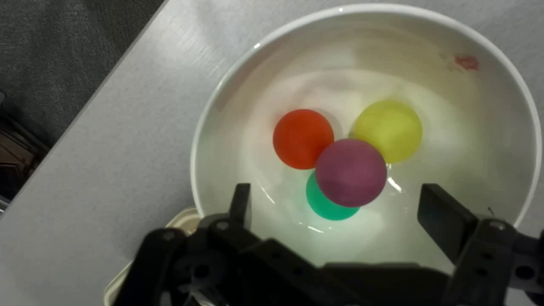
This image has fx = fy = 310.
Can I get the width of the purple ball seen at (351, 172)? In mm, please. 42 mm
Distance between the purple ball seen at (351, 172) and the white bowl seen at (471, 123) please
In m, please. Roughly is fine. 0.07 m
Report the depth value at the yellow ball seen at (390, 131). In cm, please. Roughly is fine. 19 cm
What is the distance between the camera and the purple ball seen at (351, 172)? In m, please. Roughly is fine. 0.18 m
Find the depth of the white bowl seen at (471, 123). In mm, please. 177 mm
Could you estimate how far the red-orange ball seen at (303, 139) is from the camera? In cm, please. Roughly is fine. 20 cm
